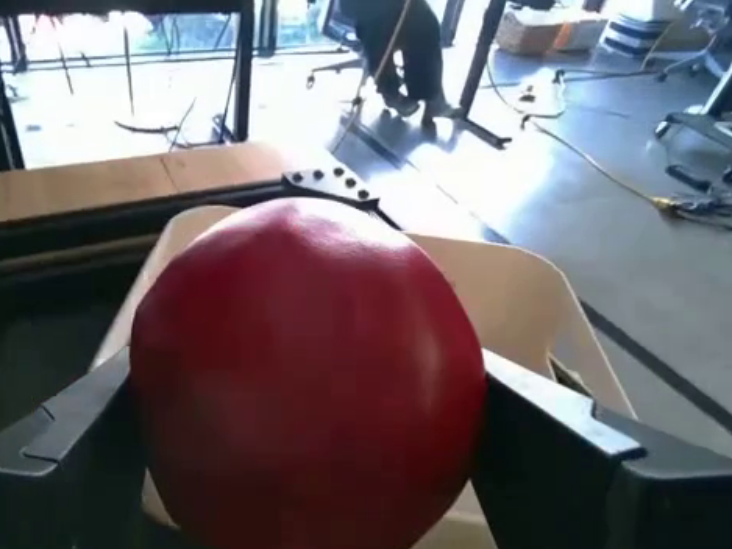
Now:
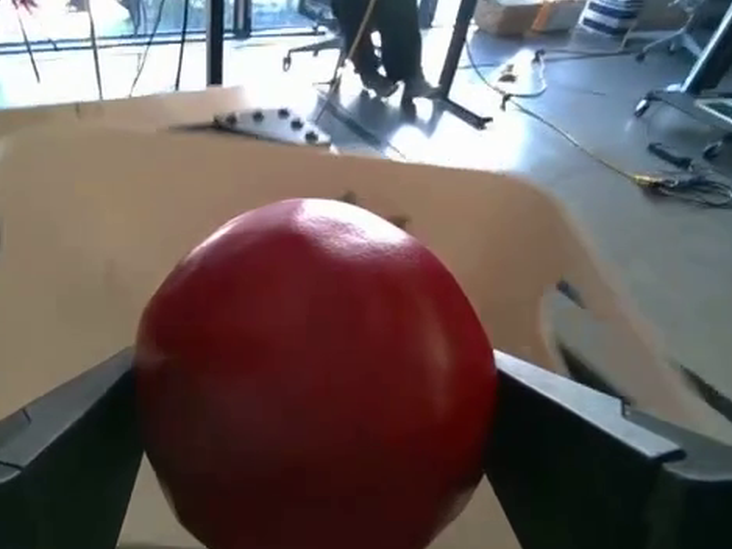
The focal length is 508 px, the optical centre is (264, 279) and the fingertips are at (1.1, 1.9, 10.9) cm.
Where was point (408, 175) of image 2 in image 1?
[448, 249]
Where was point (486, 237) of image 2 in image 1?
[508, 298]
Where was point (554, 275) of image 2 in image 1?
[556, 325]
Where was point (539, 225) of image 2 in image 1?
[544, 288]
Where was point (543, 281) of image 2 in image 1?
[548, 329]
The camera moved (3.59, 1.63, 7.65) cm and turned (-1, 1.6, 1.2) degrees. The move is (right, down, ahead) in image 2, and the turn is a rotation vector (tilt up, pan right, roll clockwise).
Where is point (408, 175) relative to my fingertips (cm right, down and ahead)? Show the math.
Match in image 1: (448, 249)
Lens distortion: small
With the camera's turn undone = (448, 249) rotated by (1, -1.6, -1.2) degrees = (432, 237)
Parallax in y = 237 - 175 = 62 px
Pixels from centre = 237 - 279 = -42 px
Depth = (focal length * move down - pixels from centre * move ahead) / parallax = (508 * 1.63 - (-42) * 7.65) / 62 = (828.04 - (-321.3)) / 62 = 1149.34 / 62 = 18.5 cm
Right of the camera = (x - centre x) * depth / focal length = (408 - 264) * 18.5 / 508 = 5.2 cm
Down from the camera = (y - centre y) * depth / focal length = (175 - 279) * 18.5 / 508 = -3.8 cm
From the fingertips = (right, down, depth) - fingertips = (5.2, -3.8, 18.5) - (1.1, 1.9, 10.9) = (4.1, -5.7, 7.6) cm
Between the fingers? no
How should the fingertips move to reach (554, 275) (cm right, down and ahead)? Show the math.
Match in image 1: (556, 325)
Lens distortion: small
With the camera's turn undone = (556, 325) rotated by (1, -1.6, -1.2) degrees = (538, 310)
Parallax in y = 310 - 275 = 35 px
Pixels from centre = 310 - 279 = 31 px
Depth = (focal length * move down - pixels from centre * move ahead) / parallax = (508 * 1.63 - 31 * 7.65) / 35 = (828.04 - 237.15) / 35 = 590.89 / 35 = 16.9 cm
Right of the camera ≈ 9.8 cm
Down from the camera ≈ -0.1 cm
From the fingertips = (right, down, depth) - fingertips = (9.8, -0.1, 16.9) - (1.1, 1.9, 10.9) = (8.7, -2.0, 6.0) cm
Between the fingers? no
